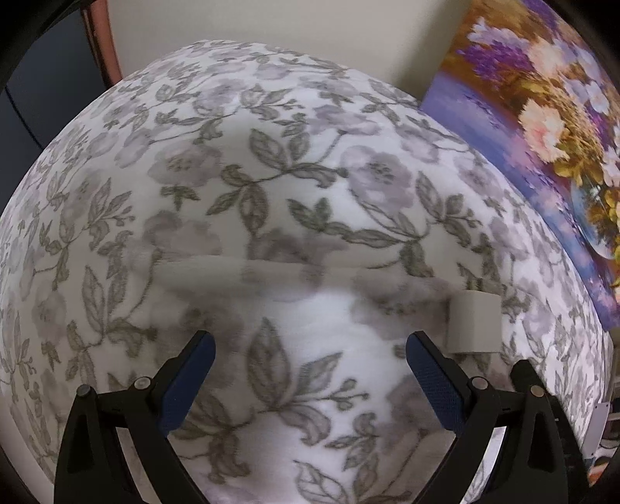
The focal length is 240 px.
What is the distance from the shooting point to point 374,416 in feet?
0.405

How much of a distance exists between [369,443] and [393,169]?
0.704ft

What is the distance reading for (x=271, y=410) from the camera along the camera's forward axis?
0.120 metres

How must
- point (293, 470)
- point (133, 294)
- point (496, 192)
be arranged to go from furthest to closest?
point (496, 192)
point (133, 294)
point (293, 470)

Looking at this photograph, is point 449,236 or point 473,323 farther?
point 449,236

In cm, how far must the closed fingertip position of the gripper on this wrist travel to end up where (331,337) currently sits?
1.7

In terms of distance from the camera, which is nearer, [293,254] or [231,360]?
[231,360]

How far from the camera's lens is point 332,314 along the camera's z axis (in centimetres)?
14.2

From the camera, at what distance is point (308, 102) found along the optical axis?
0.701 feet

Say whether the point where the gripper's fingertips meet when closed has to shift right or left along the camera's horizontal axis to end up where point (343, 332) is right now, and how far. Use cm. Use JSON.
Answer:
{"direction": "right", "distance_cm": 2.1}

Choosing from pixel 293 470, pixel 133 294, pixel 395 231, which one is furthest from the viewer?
pixel 395 231

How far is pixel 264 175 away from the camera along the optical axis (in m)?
0.173

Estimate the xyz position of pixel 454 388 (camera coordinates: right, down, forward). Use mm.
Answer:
(51, 43, 64)

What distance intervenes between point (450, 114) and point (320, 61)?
0.672 feet

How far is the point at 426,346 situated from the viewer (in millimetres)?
92

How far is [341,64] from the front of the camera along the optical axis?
0.264m

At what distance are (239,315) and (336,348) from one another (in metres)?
0.061

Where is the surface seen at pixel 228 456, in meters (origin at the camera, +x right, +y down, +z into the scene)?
(-0.049, 0.116, 0.106)

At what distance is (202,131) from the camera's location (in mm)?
186

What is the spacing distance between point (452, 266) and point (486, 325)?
0.183ft

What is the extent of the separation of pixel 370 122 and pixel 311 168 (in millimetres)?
100

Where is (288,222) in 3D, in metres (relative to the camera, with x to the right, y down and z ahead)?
(-0.014, -0.030, 0.161)

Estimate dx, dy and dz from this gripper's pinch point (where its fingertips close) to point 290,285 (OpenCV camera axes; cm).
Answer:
(-1.0, -2.4, 0.5)

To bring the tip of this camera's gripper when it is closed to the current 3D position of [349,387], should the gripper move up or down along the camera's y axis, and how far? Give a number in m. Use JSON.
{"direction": "down", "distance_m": 0.038}

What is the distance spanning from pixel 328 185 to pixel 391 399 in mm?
159

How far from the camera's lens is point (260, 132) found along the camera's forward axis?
0.190 meters

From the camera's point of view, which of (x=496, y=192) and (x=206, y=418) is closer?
(x=206, y=418)
